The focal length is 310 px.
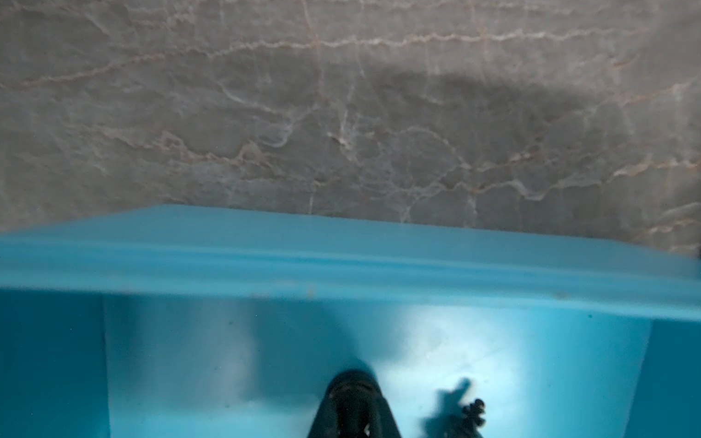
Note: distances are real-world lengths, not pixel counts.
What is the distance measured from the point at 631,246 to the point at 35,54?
0.19 meters

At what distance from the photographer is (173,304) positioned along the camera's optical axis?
96mm

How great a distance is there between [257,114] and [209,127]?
0.047 ft

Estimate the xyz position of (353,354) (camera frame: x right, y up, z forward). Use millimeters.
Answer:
(1, -43, 102)

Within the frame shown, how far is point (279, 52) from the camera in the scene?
0.300 feet

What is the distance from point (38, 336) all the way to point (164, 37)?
78 mm

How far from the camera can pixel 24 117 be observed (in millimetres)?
90

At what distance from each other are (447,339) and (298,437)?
0.06 meters

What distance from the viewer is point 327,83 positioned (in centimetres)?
9.3

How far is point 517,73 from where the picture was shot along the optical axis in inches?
3.77

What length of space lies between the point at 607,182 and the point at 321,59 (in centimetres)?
9.9

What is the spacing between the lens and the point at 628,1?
95mm

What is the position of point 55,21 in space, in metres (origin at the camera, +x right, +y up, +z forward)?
(-0.080, 0.050, 0.088)

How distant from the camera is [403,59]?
9.4cm

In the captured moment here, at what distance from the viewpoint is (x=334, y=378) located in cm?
10.2

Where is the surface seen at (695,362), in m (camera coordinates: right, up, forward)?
(0.106, -0.041, 0.091)

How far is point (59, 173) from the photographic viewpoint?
0.303 feet

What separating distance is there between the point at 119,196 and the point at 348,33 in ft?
0.27
